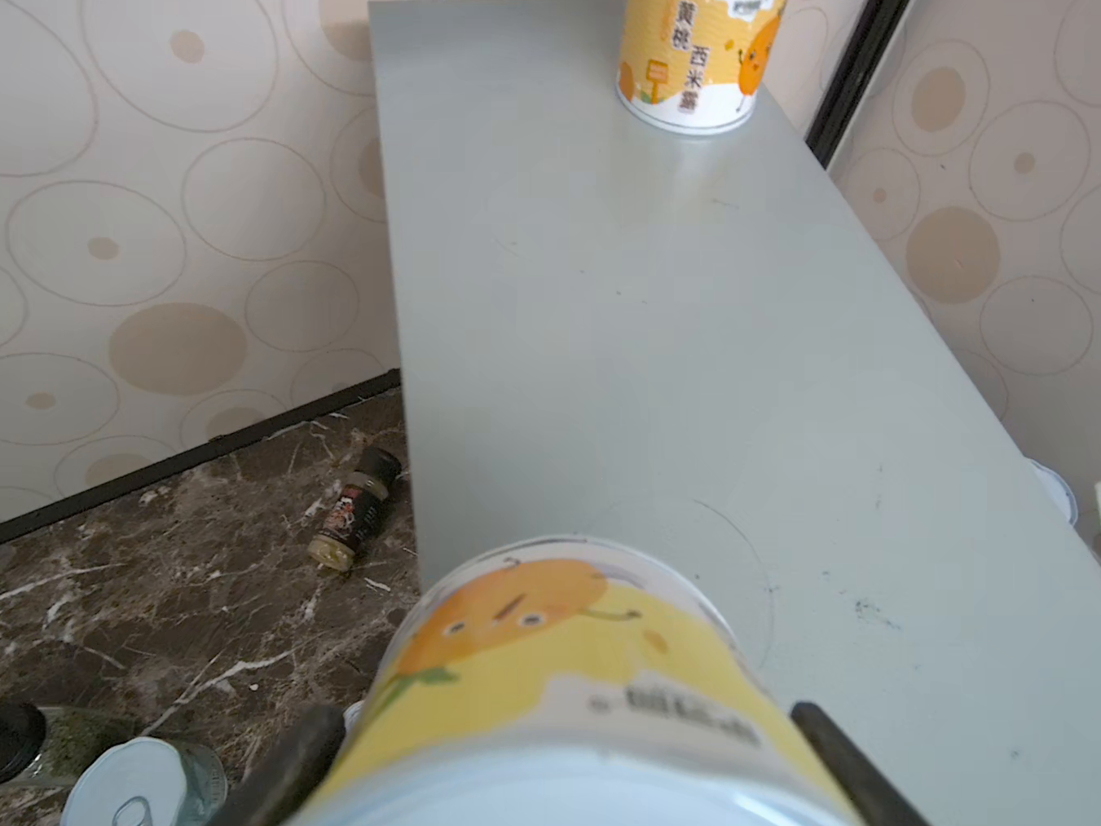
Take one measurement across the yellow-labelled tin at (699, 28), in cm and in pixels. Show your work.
True span ≈ 6.9 cm
Endpoints: (625, 18), (775, 40)
Apparent span = √((775 - 625)² + (40 - 18)²) = 152 px
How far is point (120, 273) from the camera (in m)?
0.429
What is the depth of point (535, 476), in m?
0.178
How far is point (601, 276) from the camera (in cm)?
22.4
